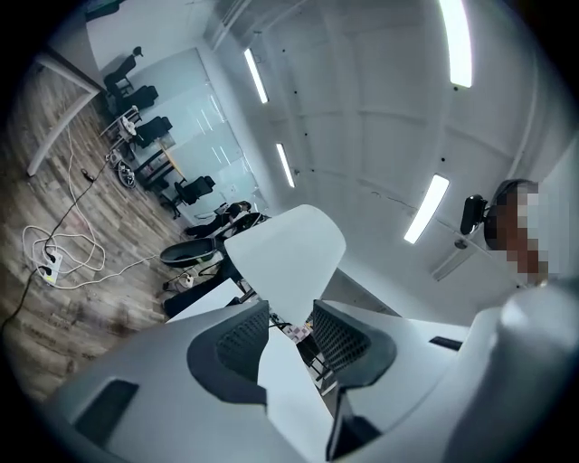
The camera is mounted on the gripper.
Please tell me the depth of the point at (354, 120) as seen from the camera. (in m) roughly 2.12m
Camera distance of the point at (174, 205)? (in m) roughly 2.62m
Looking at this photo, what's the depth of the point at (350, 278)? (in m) roughly 2.84m
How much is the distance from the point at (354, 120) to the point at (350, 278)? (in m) roughly 3.35m
